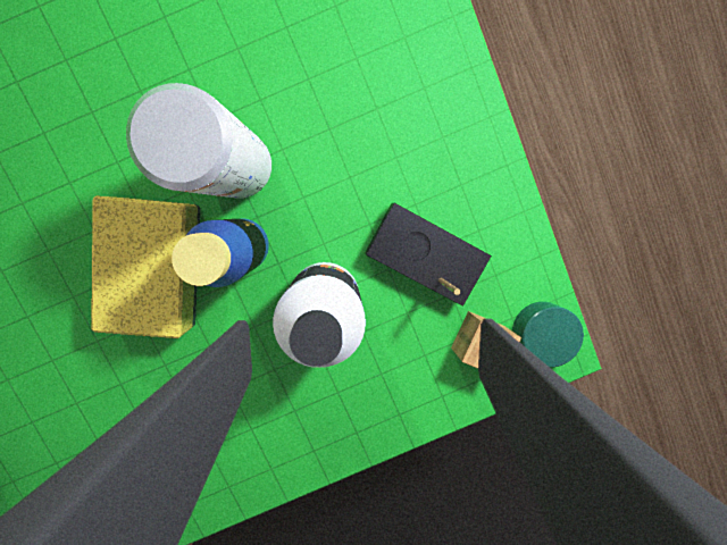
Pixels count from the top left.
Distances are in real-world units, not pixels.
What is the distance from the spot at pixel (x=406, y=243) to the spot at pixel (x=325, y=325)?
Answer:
12.8 cm
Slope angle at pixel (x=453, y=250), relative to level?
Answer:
0 deg
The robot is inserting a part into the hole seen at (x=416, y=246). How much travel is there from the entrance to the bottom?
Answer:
0.3 cm
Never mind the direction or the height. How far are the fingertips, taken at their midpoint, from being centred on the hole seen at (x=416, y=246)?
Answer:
5.3 cm
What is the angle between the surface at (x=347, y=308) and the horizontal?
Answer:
56 deg
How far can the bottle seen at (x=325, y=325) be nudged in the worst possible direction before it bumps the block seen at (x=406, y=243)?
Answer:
2.1 cm
